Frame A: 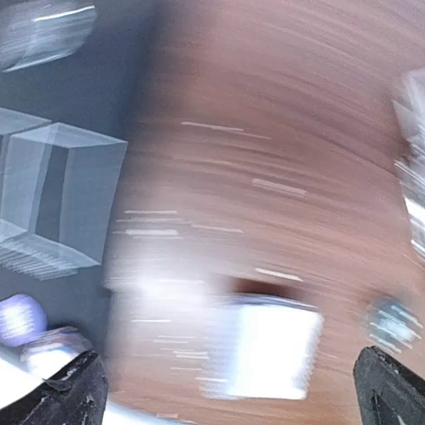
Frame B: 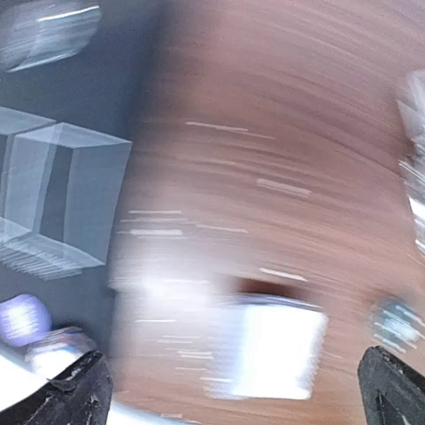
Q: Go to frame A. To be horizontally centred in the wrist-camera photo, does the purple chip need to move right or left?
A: right
